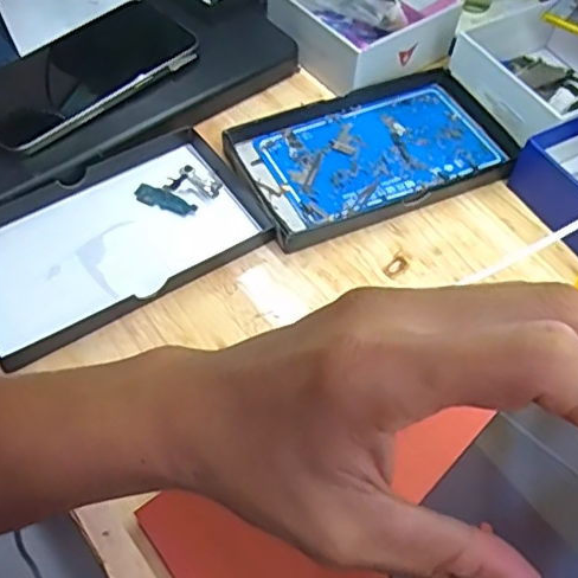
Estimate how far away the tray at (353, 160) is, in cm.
45.5
